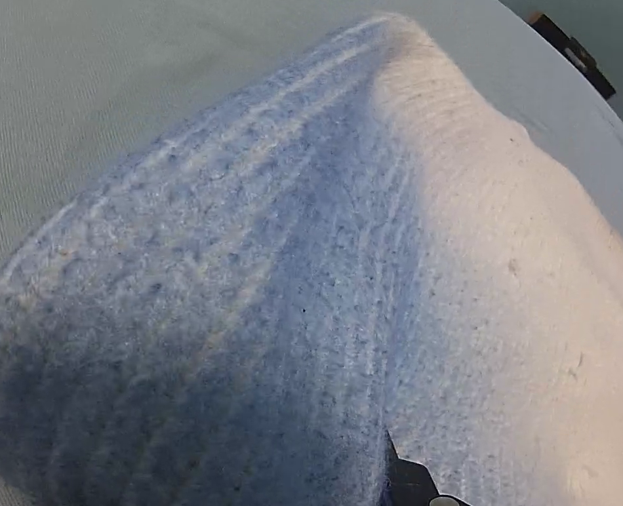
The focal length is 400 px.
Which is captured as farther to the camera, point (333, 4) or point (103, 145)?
point (333, 4)

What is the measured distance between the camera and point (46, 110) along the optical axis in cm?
11.3

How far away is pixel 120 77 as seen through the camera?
131 millimetres

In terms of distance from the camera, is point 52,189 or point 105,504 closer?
point 105,504

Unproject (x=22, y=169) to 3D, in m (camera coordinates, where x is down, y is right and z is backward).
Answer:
(-0.031, -0.090, -0.101)

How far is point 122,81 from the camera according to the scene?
13.1cm

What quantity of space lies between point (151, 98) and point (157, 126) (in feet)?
0.046

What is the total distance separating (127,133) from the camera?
12.4 centimetres

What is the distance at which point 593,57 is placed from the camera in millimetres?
1257

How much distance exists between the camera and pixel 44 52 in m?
0.121

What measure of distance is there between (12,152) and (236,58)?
100 millimetres

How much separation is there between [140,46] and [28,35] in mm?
52

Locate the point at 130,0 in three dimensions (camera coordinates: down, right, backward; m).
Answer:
(-0.126, -0.084, -0.151)

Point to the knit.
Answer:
(297, 289)

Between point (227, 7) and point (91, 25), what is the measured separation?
0.069m

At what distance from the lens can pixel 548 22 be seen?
1163 mm

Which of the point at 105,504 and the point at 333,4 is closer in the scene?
the point at 105,504

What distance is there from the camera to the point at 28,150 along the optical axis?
10.5cm
